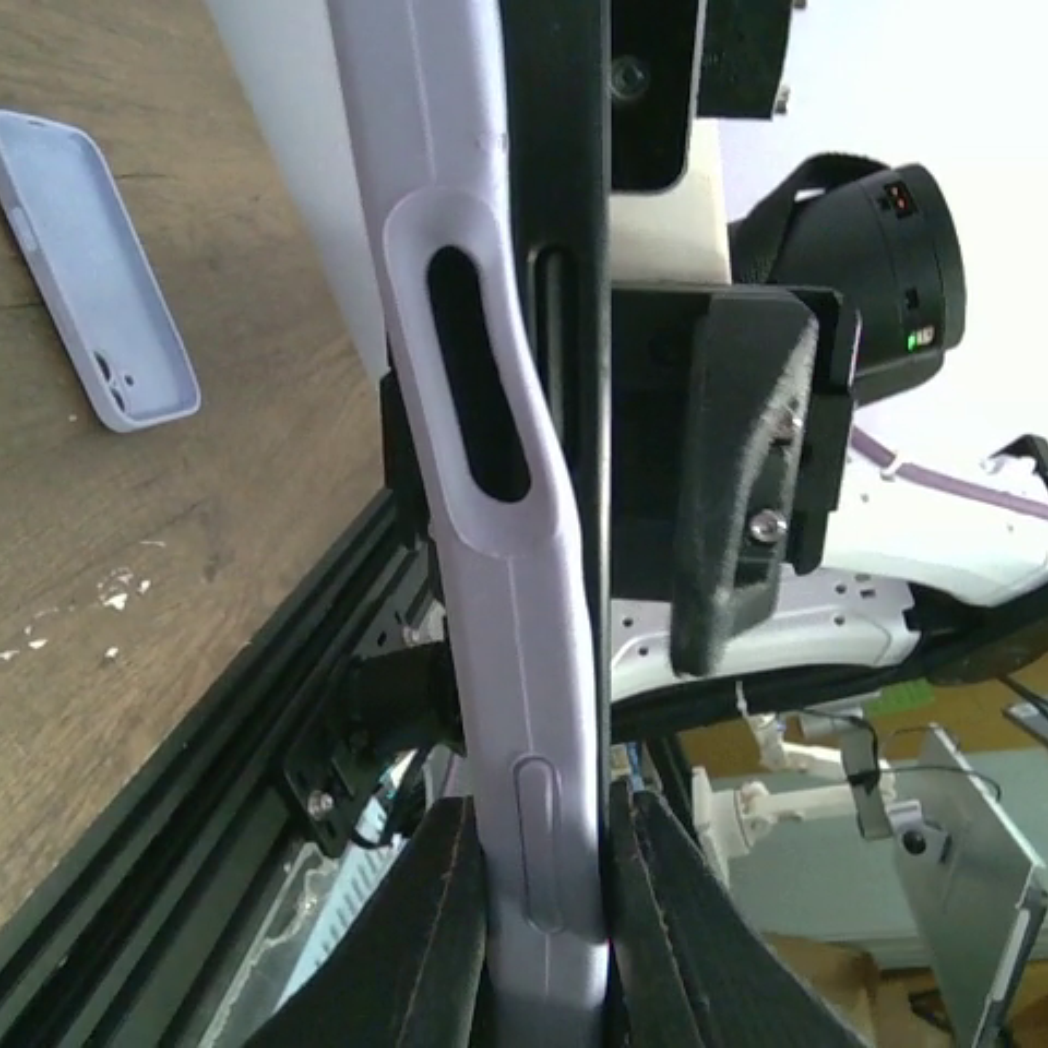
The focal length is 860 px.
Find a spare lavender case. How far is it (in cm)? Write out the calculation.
Pixel: (81, 267)
Edge pixels: (23, 115), (156, 423)
Size in the image = √((156 - 23)² + (423 - 115)²) = 335 px
Physical size ≈ 15.4 cm
Distance from the camera = focal length × physical size / size in the image = 860 × 15.4 / 335 = 39.5 cm
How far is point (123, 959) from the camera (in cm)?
32.9
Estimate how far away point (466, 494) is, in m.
0.071
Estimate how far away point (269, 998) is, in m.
0.398
